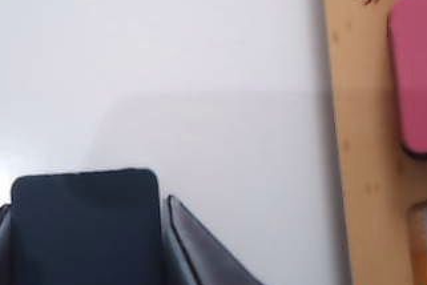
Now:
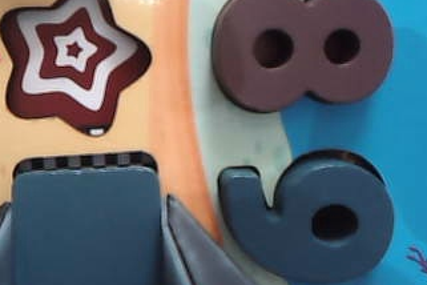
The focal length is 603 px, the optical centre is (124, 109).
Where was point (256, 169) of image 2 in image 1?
out of view
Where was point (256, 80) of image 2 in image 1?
out of view
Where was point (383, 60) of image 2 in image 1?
out of view
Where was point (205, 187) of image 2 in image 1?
out of view
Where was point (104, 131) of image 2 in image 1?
out of view
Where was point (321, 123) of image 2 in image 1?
out of view
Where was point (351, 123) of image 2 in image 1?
out of view
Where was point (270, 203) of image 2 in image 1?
out of view
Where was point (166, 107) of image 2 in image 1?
out of view
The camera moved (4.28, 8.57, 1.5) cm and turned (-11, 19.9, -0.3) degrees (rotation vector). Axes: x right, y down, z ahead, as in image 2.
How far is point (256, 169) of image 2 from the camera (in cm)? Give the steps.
Match in image 1: out of view, so can't triangulate
Estimated depth: about 13.4 cm
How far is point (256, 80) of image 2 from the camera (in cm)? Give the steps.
Match in image 1: out of view, so can't triangulate
Estimated depth: about 12.5 cm
